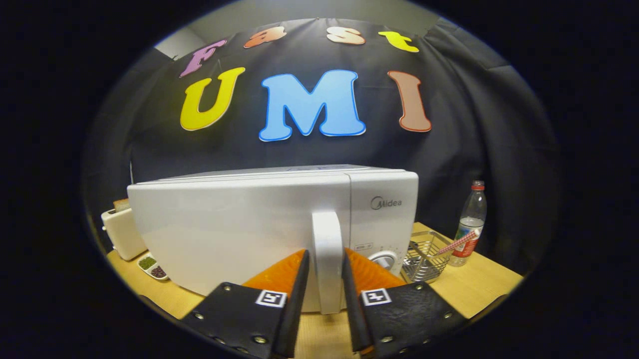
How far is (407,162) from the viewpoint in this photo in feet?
1.567

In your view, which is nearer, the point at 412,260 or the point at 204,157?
the point at 412,260

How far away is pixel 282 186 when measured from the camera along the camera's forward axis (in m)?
0.118

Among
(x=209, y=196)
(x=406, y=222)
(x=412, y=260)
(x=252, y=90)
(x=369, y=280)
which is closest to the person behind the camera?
(x=369, y=280)

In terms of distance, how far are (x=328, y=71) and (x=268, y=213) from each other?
0.590 meters

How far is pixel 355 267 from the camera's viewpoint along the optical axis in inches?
3.89

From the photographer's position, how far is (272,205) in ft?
0.388

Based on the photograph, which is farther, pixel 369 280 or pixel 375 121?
pixel 375 121

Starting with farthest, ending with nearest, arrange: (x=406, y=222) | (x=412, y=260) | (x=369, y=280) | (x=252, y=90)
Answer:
(x=252, y=90) → (x=412, y=260) → (x=406, y=222) → (x=369, y=280)

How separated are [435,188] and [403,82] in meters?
0.473

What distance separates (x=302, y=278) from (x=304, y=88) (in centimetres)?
56.9

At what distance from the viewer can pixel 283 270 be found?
0.312 feet

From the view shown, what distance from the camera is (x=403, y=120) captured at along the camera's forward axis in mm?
461

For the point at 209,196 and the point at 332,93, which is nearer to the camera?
the point at 209,196

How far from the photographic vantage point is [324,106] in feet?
1.489

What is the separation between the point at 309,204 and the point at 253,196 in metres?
0.043

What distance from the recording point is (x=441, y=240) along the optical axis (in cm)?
23.5

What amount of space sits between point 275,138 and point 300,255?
0.433 meters

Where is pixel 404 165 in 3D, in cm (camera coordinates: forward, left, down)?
(47.9, -25.9, -7.4)

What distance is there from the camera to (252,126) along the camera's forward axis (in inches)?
17.97

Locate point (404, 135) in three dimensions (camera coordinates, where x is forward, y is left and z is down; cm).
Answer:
(46.7, -26.2, -18.8)

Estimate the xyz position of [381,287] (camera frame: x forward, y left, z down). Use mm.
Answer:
(73, -33, 67)

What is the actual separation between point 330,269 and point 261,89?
0.604 meters
